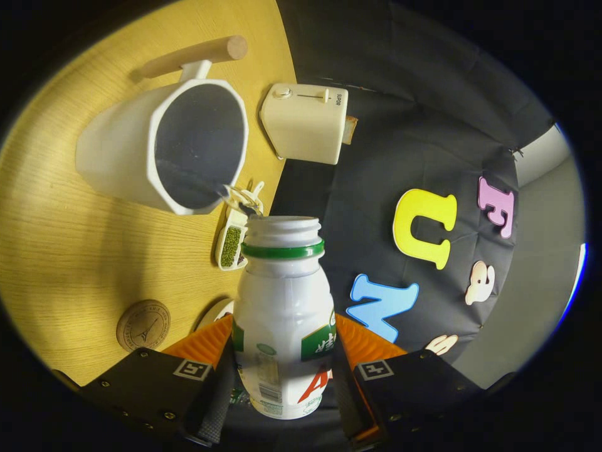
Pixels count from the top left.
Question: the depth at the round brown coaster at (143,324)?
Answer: 181 mm.

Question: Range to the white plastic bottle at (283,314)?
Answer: 84 mm.

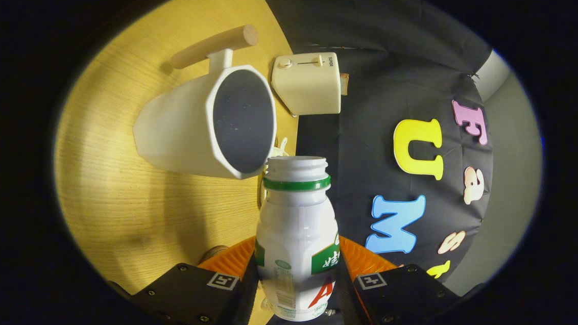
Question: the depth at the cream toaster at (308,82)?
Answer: 376 mm.

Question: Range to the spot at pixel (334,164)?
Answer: 698 mm.

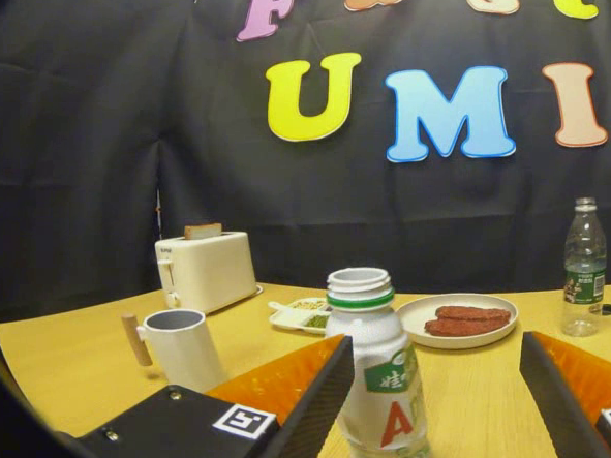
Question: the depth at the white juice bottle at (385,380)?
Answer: 168 mm.

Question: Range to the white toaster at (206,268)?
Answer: 728 mm.

